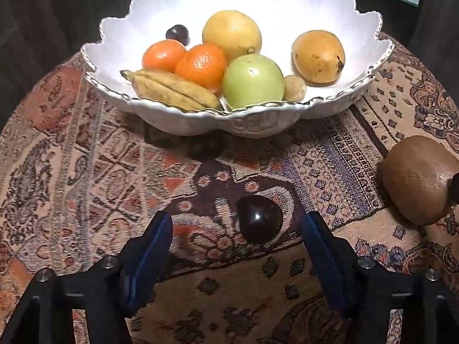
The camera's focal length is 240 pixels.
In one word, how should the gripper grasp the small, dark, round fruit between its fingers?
Gently
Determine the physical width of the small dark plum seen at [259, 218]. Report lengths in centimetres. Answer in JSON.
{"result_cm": 2.6}
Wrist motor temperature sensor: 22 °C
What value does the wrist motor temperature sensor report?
22 °C
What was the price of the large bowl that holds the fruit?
The price of the bowl cannot be determined from the photo.
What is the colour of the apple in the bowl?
The apple is green.
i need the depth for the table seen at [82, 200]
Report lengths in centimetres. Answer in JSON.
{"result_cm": 16.2}
